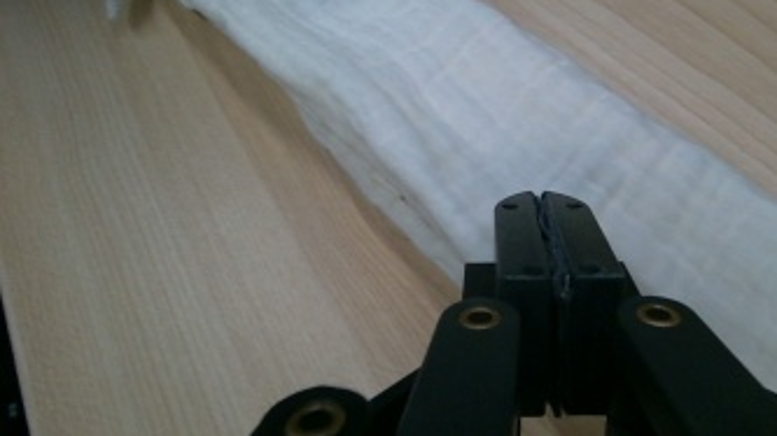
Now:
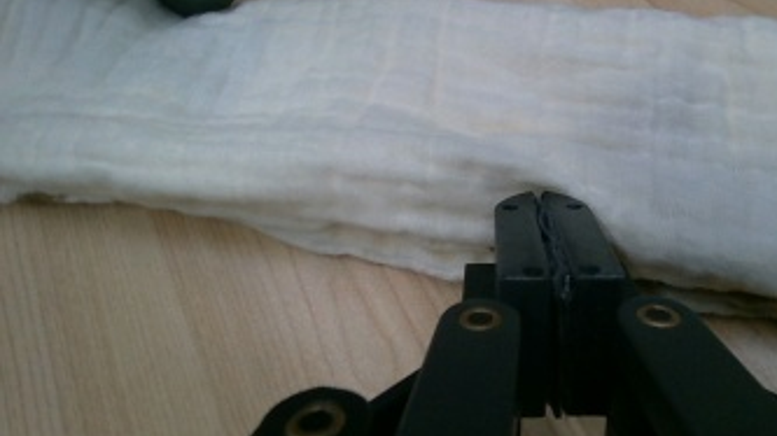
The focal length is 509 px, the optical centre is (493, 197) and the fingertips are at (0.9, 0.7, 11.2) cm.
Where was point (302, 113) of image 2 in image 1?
[350, 44]
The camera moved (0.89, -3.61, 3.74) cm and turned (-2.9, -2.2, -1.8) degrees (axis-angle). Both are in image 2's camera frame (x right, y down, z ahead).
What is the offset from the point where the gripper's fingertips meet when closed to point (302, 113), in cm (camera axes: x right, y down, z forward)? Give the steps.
Match in image 1: (350, 44)
Lens distortion: small
With the camera's turn undone = (350, 44) rotated by (2.9, 2.2, 1.8) degrees = (374, 13)
Disparity in y = 13 - 113 = -100 px
Pixels from centre = 13 - 197 = -184 px
Depth = (focal length · move down - pixels from centre · move ahead) / disparity = (509 · (-3.61) - (-184) · 3.74) / (-100) = (-1837.49 - (-688.16)) / (-100) = -1149.33 / (-100) = 11.5 cm
Right of the camera = (x - centre x) · depth / focal length = (302 - 493) · 11.5 / 509 = -4.3 cm
Down from the camera = (y - centre y) · depth / focal length = (113 - 197) · 11.5 / 509 = -1.9 cm
From the fingertips = (right, down, depth) - fingertips = (-4.3, -1.9, 11.5) - (0.9, 0.7, 11.2) = (-5.2, -2.6, 0.3) cm
Between the fingers? no
